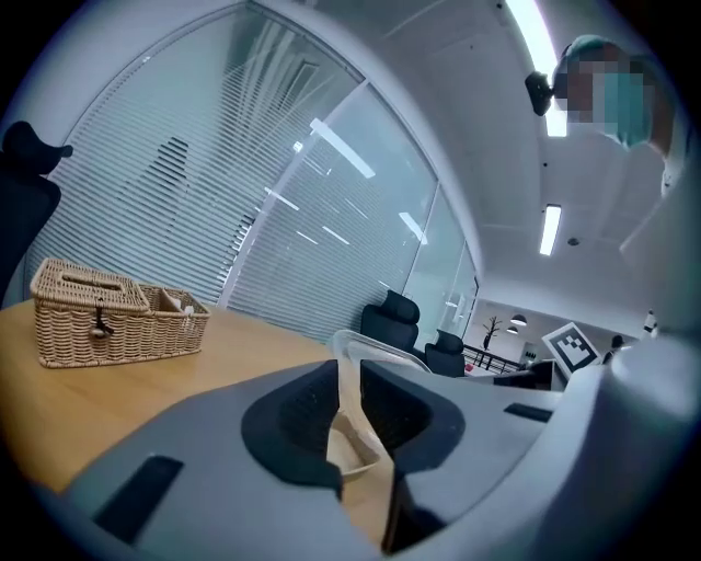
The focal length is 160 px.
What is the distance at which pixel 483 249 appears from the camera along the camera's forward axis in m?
3.038

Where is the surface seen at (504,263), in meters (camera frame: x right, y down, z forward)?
(3.814, -0.408, 3.213)

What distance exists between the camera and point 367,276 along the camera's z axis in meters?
1.045

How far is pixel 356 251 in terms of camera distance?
960mm

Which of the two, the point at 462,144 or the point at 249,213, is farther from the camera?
the point at 462,144

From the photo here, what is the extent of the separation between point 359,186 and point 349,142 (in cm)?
26.9

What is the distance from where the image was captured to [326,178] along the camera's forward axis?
0.762 metres

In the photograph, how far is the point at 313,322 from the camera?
869 mm

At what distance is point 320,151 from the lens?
70.9cm

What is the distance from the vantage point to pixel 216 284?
559mm

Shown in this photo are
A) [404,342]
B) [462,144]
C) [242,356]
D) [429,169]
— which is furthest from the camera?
[462,144]

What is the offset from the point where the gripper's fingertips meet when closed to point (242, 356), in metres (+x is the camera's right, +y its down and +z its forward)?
(-0.282, 0.142, 0.246)

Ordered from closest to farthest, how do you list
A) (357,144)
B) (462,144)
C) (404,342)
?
(357,144) < (404,342) < (462,144)

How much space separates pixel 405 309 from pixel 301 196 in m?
0.951

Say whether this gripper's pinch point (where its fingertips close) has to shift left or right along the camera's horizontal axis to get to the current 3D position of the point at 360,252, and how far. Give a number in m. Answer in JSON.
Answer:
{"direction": "right", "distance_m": 0.056}

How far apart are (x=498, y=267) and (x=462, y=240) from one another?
2403 millimetres

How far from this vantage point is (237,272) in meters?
0.599

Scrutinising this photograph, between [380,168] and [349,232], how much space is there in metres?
0.511

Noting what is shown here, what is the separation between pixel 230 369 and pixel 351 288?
76.0 cm

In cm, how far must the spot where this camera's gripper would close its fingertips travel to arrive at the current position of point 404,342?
116.3

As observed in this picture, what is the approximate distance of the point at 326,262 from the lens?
85.6 centimetres

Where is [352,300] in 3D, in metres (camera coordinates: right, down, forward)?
(0.012, 0.127, 1.003)

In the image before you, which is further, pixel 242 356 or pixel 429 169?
pixel 429 169

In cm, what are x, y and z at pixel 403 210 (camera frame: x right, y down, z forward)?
(40.0, -51.9, 115.6)

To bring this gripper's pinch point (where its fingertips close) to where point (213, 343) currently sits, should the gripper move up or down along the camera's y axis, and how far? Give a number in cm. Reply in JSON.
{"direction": "down", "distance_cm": 10.8}

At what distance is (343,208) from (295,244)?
332mm

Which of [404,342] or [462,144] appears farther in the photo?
[462,144]
